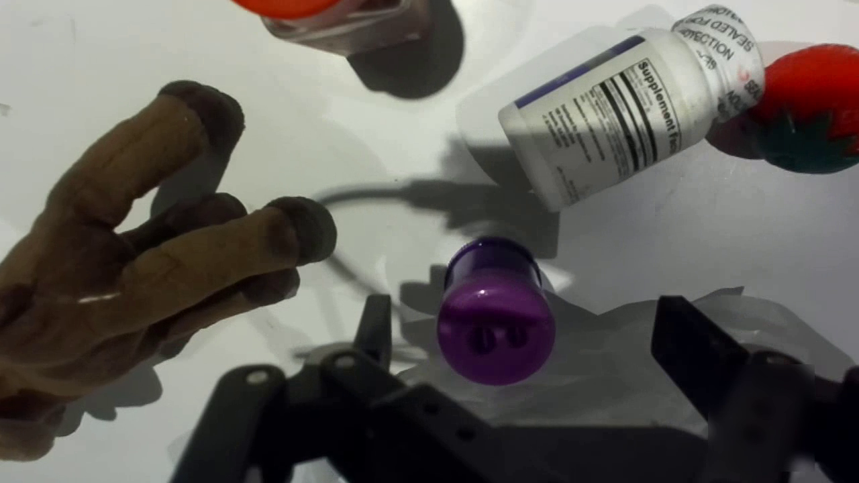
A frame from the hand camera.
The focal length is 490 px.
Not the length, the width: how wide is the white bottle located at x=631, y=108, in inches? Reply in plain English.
1.7 in
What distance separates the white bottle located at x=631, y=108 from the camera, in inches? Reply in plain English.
The depth is 6.5 in.
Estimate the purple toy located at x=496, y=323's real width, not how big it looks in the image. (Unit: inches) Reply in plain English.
About 1.6 in across.
